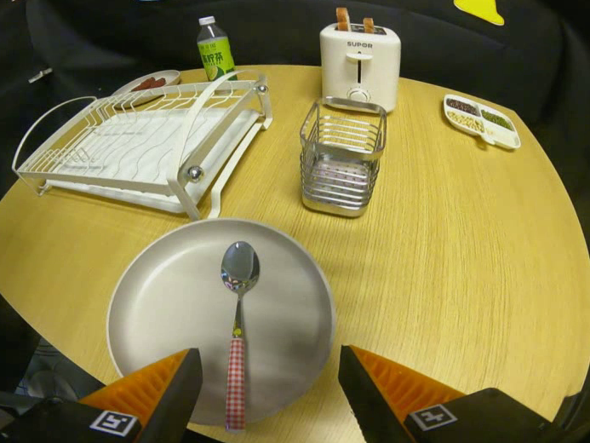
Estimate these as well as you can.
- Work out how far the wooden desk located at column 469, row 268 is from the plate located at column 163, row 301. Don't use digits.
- Two hundred ninety-two millimetres.
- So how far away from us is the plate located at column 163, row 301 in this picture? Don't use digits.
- Two hundred twenty-six millimetres.
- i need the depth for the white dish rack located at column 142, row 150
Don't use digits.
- Three hundred eighty-one millimetres.
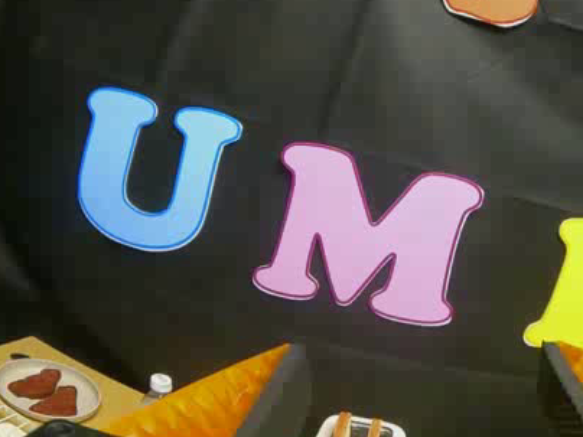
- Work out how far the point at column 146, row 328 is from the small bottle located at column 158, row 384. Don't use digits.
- Three hundred seventeen millimetres.
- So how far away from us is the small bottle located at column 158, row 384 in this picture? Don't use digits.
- Five hundred seventy-eight millimetres.
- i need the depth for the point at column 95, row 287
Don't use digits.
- Eight hundred ninety-eight millimetres.
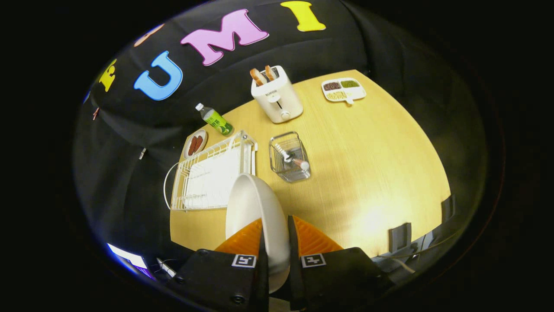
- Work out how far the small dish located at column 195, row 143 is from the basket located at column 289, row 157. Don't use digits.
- Five hundred seventy-one millimetres.
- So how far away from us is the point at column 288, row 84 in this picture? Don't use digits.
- Three hundred fifty-nine millimetres.
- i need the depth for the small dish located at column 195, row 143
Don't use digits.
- Six hundred sixty-one millimetres.
